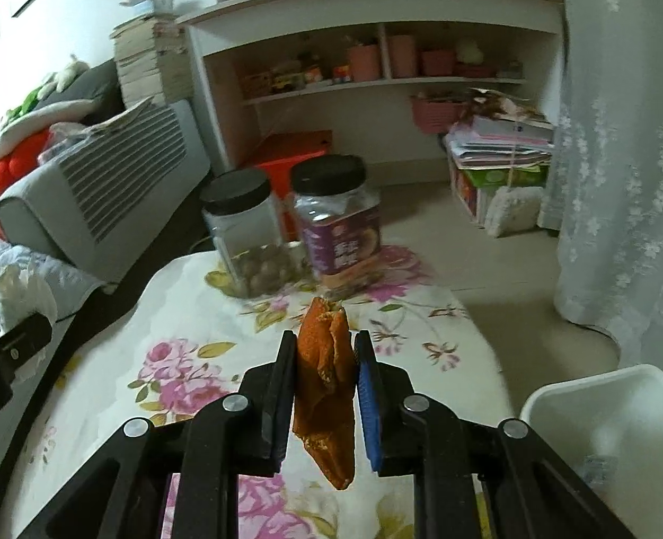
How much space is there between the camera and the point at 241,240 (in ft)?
1.32

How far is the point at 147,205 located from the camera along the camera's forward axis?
771 mm

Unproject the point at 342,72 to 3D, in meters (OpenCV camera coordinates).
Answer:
(0.038, -0.637, 0.923)

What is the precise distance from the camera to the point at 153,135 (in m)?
0.78

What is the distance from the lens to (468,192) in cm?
101.8

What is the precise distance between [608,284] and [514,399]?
11.79 inches

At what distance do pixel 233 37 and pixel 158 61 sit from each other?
34.2 cm

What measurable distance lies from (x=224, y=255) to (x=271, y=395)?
14.34 inches

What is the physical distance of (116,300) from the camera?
602mm

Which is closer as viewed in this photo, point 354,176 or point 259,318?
point 354,176

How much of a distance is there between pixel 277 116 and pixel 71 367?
41.80 inches

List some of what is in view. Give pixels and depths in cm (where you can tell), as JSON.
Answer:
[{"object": "orange peel", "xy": [325, 382], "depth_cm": 10.1}, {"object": "lace curtain", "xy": [646, 179]}, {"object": "table", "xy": [201, 355], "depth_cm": 38.1}, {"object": "white trash bin", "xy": [615, 439]}]

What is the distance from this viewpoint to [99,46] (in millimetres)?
827

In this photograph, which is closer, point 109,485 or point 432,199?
point 109,485

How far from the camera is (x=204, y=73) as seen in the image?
68.7 centimetres

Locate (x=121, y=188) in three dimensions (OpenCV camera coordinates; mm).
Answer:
(-517, -196, 667)

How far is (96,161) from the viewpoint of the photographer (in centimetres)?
57.5

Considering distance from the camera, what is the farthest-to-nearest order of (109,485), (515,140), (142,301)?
(515,140), (142,301), (109,485)
